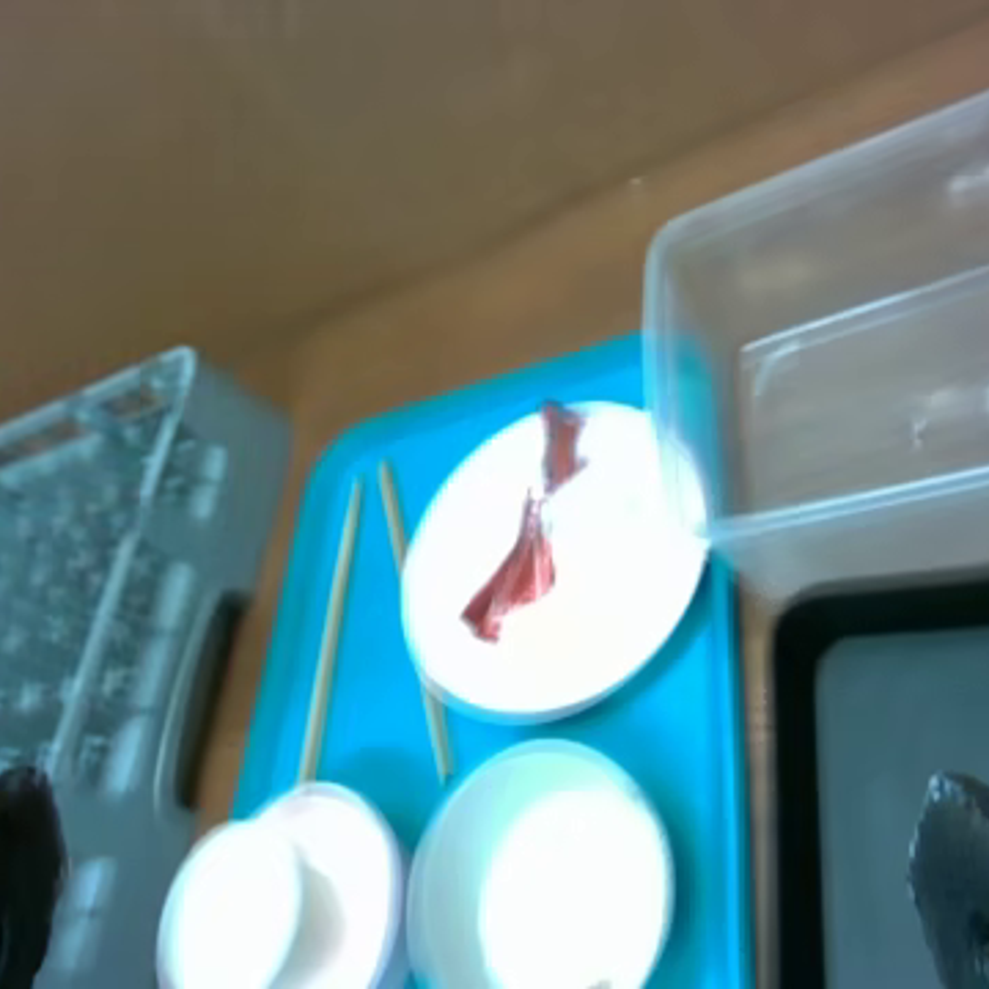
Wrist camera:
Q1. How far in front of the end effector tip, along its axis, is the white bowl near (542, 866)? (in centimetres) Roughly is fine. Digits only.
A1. 23

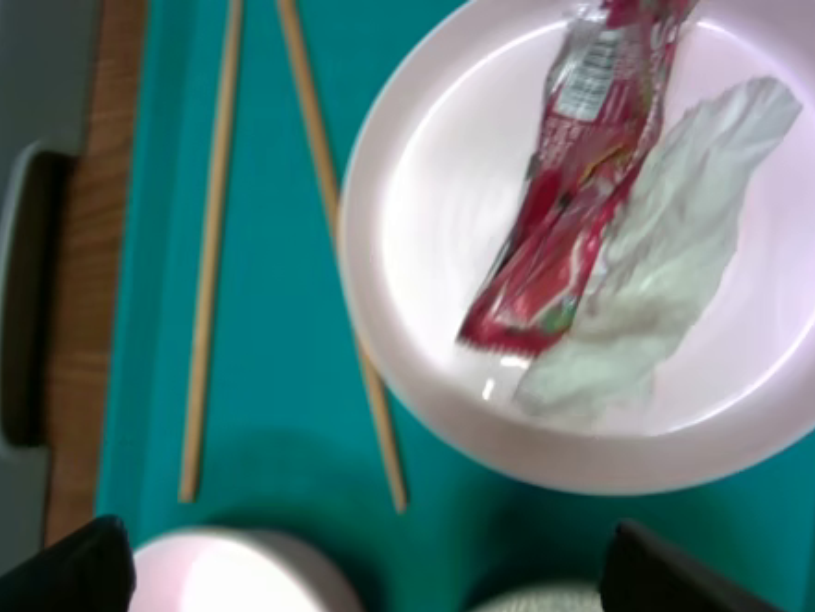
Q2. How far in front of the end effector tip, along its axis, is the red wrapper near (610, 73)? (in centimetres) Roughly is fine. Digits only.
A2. 15

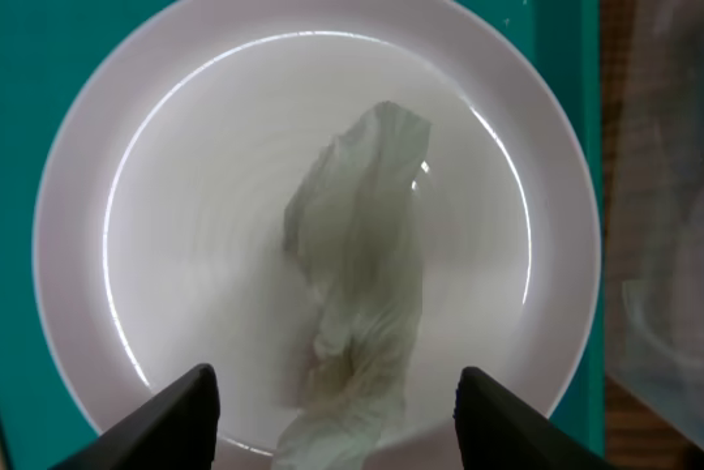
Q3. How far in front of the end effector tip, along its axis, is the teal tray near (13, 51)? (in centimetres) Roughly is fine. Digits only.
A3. 11

